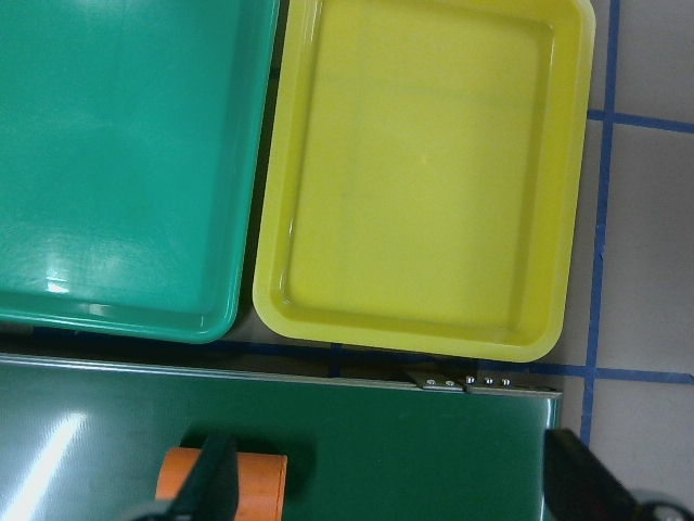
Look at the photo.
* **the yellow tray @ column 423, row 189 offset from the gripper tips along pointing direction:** 11.7 inches
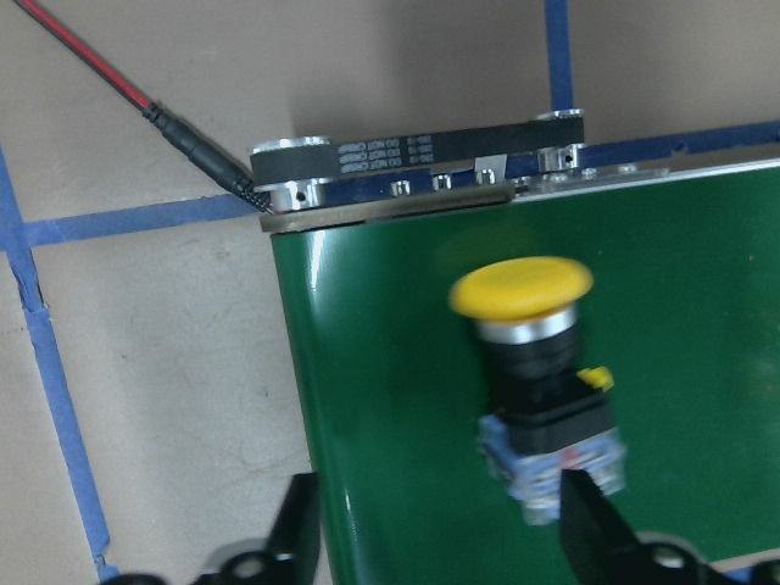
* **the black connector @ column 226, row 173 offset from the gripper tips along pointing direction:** 3.3 inches
